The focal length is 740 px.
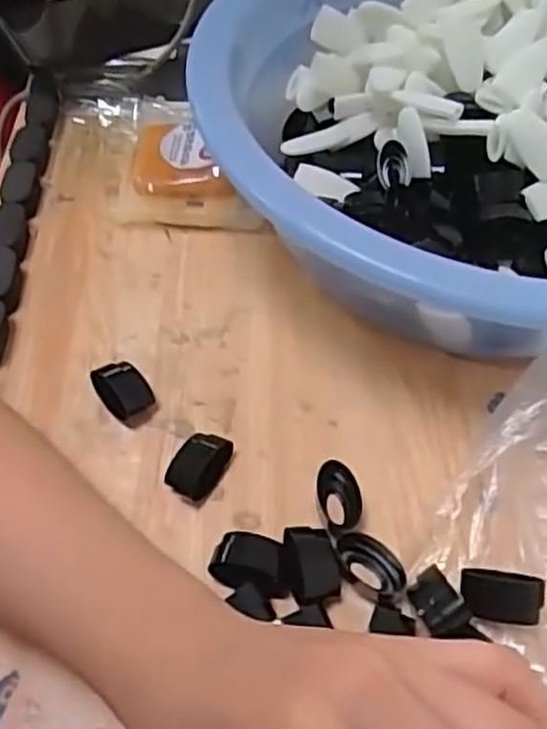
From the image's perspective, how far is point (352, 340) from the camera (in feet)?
1.372

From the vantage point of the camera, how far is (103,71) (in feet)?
1.706

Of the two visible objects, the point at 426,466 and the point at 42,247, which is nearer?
the point at 426,466

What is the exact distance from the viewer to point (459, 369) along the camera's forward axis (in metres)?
0.411

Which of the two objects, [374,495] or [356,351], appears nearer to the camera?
[374,495]

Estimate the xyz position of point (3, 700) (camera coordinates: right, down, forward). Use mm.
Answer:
(-107, 132, 313)

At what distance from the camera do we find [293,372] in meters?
0.404

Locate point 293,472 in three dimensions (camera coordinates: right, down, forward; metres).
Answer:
(0.010, 0.052, 0.371)

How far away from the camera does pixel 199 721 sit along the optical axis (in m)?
0.209

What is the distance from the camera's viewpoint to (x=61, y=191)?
48.6 cm

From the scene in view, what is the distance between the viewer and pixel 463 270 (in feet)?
1.004

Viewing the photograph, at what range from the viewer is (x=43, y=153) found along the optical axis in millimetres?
488

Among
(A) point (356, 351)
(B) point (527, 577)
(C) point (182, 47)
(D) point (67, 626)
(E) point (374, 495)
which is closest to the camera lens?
(D) point (67, 626)

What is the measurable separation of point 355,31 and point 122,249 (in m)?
0.216

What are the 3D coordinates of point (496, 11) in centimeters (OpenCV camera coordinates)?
(15.2, -24.1, 48.5)

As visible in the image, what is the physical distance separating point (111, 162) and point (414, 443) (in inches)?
11.15

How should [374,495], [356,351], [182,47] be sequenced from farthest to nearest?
[182,47]
[356,351]
[374,495]

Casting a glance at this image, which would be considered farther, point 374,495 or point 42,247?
point 42,247

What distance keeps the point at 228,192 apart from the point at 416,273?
0.574 ft

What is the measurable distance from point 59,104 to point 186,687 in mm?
445

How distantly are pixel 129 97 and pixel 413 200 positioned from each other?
233 millimetres

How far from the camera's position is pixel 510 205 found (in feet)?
1.460

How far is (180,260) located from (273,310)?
0.071m
